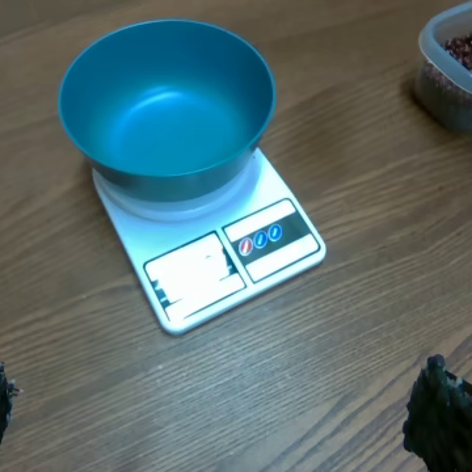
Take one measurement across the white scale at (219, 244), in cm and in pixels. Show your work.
Actual size ≈ 15.1 cm
Edge pixels: (129, 256), (284, 182)
Apparent size = √((284 - 129)² + (256 - 182)²) = 172 px
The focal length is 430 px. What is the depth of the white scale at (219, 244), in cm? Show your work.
Depth = focal length × actual size / apparent size = 430 × 15.1 / 172 = 37.8 cm
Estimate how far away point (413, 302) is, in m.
0.355
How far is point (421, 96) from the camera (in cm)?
45.0
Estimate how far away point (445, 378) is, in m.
0.087
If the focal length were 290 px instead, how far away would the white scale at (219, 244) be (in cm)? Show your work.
Depth = focal length × actual size / apparent size = 290 × 15.1 / 172 = 25.5 cm
